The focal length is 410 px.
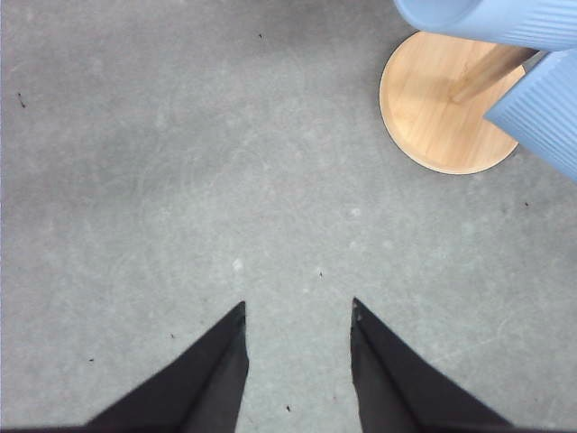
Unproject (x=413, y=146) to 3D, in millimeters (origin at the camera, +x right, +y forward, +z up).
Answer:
(112, 405, 68)

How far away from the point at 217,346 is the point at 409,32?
0.422m

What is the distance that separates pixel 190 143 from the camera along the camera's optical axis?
401 mm

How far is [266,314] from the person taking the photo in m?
0.387

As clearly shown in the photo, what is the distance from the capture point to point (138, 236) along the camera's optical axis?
15.22 inches

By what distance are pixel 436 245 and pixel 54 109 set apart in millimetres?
393

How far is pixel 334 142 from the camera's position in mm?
411

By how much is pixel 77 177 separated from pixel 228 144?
14.4cm

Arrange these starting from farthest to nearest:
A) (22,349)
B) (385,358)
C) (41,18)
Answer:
1. (41,18)
2. (22,349)
3. (385,358)

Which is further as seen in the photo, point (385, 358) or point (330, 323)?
point (330, 323)

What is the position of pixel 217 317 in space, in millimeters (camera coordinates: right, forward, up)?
(-77, 384, -95)

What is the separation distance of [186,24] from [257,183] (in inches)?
6.95

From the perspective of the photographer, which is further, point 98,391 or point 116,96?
point 116,96

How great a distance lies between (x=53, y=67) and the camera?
39.9 cm

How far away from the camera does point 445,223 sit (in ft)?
1.344

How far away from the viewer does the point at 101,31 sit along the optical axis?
16.02 inches

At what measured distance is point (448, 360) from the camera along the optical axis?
39.4cm

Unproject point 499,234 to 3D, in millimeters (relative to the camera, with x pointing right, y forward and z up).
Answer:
(200, 412, -19)

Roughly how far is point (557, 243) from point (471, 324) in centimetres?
12.3

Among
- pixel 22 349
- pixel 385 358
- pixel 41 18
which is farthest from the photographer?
pixel 41 18

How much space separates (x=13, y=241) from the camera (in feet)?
1.240

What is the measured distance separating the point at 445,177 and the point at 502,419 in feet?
1.215
